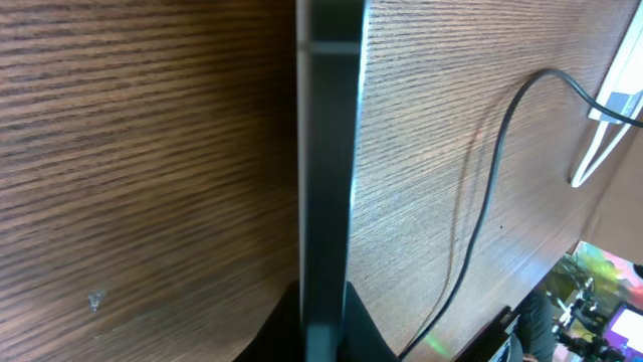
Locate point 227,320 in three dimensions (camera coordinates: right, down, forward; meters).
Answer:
(-0.037, 0.053, 0.126)

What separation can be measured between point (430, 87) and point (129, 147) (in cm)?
12.2

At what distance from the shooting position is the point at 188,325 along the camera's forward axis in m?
0.11

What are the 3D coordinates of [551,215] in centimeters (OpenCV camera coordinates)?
(30.6, 4.5, 43.1)

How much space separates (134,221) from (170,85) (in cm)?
3.8

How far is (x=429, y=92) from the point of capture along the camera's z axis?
0.483 ft

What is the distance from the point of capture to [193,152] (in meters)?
0.09

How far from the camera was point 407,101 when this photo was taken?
0.14 meters

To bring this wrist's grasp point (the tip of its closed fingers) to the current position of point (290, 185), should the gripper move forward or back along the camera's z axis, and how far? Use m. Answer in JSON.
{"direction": "forward", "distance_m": 0.021}

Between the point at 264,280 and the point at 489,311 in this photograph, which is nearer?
the point at 264,280

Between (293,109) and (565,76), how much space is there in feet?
0.81

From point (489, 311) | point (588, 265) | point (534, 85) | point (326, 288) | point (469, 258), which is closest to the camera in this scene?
point (326, 288)

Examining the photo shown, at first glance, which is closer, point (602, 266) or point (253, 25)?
point (253, 25)

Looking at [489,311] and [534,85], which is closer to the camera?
[534,85]

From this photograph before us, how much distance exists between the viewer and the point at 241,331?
0.437 ft

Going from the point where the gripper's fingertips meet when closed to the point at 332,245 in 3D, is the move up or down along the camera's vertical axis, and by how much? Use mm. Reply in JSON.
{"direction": "up", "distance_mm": 22}

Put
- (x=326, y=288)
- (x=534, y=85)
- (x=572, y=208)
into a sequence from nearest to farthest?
(x=326, y=288), (x=534, y=85), (x=572, y=208)

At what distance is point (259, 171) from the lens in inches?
4.16

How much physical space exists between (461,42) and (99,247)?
0.521 ft

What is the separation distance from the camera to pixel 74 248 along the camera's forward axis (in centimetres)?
8.1

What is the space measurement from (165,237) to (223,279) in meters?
0.03

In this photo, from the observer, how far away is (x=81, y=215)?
0.08 m

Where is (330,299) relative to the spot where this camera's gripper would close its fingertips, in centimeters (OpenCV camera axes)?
(0.2, -1.1, -3.3)

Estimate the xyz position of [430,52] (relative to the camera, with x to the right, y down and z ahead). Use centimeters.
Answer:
(4.6, -5.4, 13.7)

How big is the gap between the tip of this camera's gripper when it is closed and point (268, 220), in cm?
3.5

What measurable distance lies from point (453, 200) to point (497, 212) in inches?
3.79

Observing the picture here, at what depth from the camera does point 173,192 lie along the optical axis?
0.09 metres
